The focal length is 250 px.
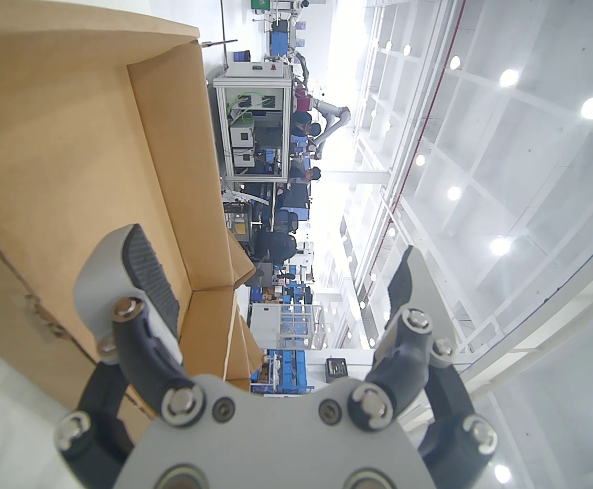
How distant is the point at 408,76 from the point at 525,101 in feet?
7.049

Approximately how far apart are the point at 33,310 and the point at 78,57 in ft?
0.417

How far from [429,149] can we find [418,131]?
292mm

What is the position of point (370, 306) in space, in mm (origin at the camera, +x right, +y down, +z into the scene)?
(1407, 1178, 4939)

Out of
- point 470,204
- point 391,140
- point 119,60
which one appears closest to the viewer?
point 119,60

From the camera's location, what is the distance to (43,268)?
123 millimetres

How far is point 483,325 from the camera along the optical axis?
8.471 feet

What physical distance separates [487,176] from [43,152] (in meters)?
3.346

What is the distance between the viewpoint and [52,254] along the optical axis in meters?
0.129

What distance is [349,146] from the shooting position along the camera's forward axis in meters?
5.069

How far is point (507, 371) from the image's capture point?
229.0 cm

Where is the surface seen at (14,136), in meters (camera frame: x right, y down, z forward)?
(-0.138, -0.053, 0.101)

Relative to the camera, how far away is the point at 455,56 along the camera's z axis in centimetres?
290.2

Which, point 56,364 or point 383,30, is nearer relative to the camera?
point 56,364

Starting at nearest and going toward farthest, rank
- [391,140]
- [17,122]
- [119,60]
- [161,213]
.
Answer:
[17,122] → [119,60] → [161,213] → [391,140]

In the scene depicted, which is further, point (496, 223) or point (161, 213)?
point (496, 223)

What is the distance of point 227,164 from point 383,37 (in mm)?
3886

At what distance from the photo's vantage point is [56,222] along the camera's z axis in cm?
13.0

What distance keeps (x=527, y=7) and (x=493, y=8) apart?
0.476 metres

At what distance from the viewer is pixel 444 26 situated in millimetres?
2804

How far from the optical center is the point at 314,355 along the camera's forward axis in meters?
6.345

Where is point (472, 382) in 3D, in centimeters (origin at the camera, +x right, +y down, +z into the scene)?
(169.3, 133.4, 248.1)
